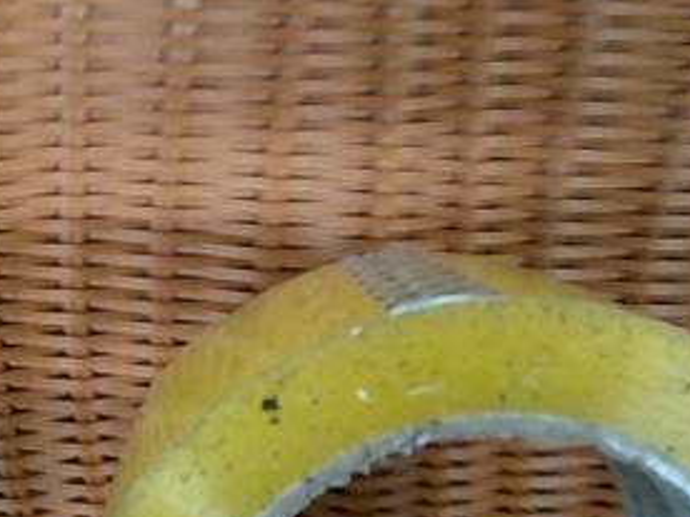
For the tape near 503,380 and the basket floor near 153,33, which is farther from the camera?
basket floor

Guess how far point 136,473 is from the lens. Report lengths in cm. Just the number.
12.7

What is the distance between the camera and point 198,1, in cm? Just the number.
19.8

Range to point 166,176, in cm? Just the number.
20.6

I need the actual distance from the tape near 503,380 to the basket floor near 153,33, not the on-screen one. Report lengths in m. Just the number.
0.115

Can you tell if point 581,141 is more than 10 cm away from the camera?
yes

